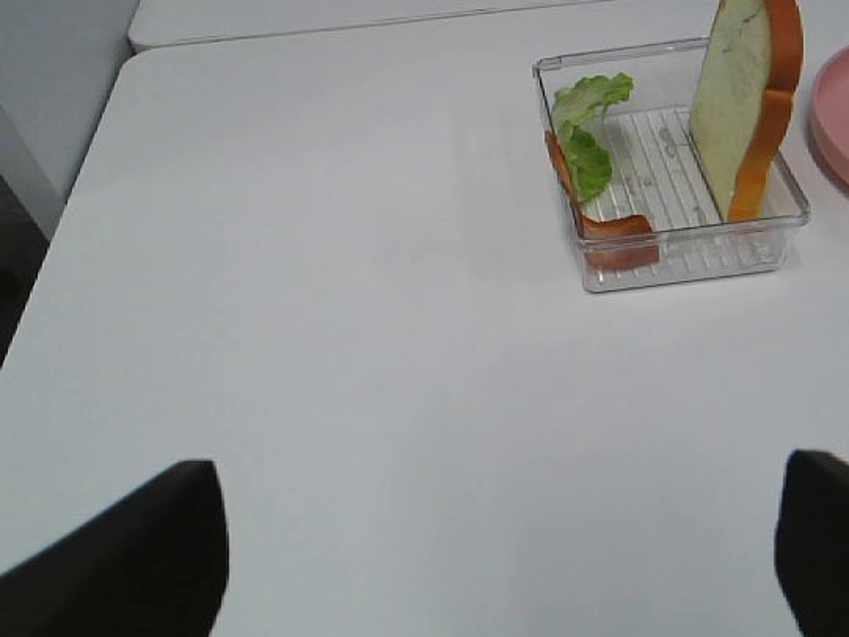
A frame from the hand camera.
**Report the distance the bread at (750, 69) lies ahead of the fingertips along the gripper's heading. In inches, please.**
approx. 14.1 in

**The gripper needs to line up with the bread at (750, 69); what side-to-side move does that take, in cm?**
right: 14.8 cm

